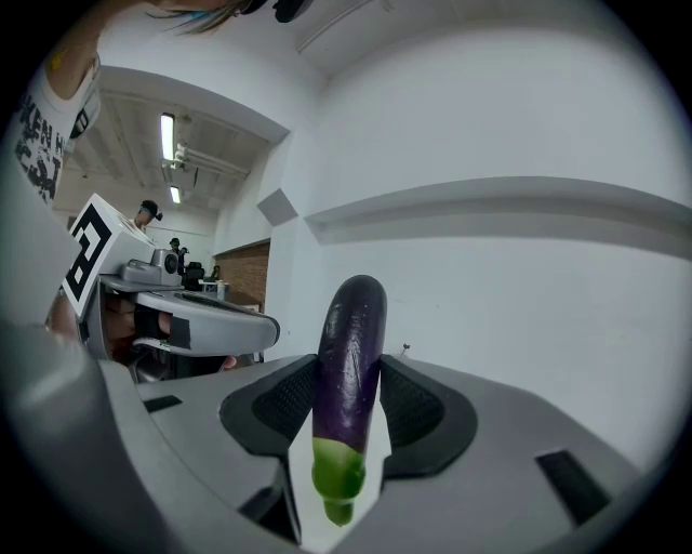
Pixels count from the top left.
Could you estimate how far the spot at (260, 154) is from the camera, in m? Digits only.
2.30

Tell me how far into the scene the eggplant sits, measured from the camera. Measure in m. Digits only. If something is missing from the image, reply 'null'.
0.09

